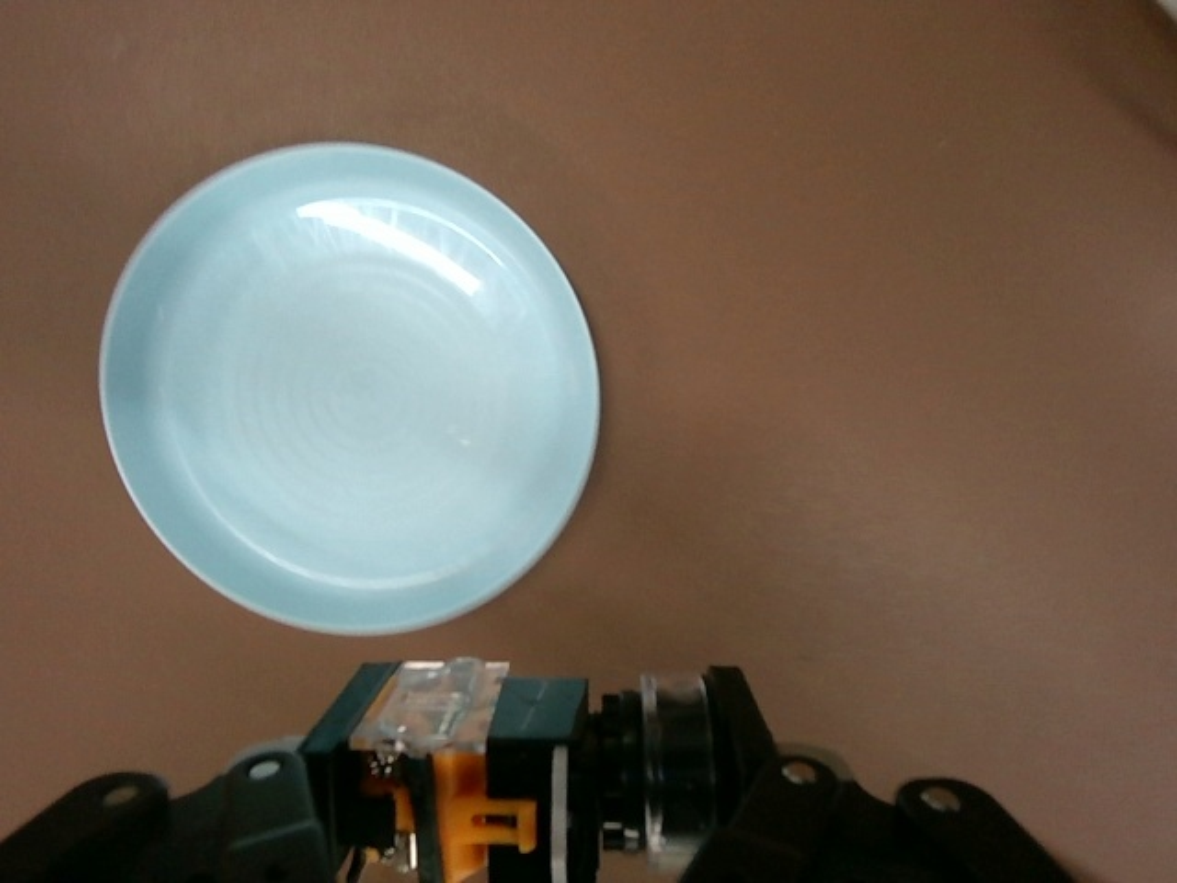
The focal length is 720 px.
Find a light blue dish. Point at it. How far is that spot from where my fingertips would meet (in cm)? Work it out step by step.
Where the fingertips would meet: at (549, 719), depth ~ 16.4 cm
Light blue dish: at (350, 372), depth ~ 28.0 cm
Forward = object depth - fingertip depth = 28.0 - 16.4 = 11.6 cm
Right of the fingertips ~ -8.6 cm
Down from the fingertips ~ -9.2 cm
Total distance = sqrt(forward**2 + right**2 + down**2) = sqrt(11.6**2 + (-8.6)**2 + (-9.2)**2) = 17.1 cm
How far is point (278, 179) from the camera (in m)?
0.257
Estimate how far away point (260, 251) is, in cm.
26.9
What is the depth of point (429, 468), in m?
0.288
